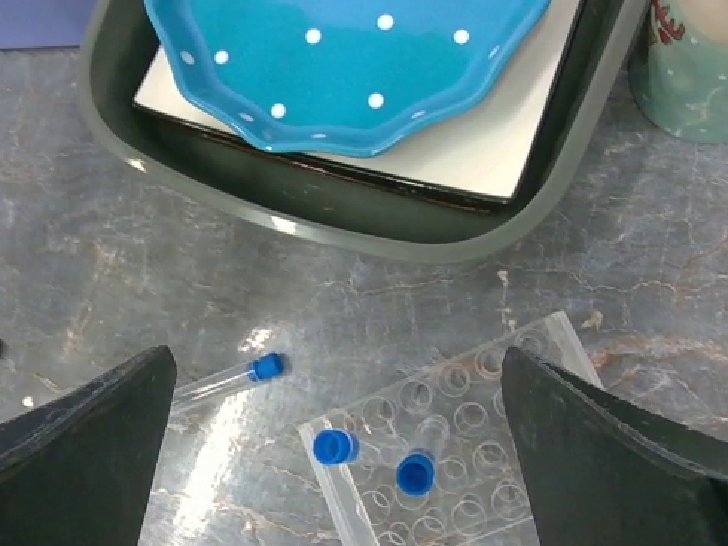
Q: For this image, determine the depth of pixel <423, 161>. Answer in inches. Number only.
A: 10.9
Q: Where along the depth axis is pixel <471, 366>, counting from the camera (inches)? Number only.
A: 11.5
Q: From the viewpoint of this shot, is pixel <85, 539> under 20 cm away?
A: yep
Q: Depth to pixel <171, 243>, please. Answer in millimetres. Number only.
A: 339
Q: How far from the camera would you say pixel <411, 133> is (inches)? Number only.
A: 10.1
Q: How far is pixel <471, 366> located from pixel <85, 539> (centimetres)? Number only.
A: 22.0
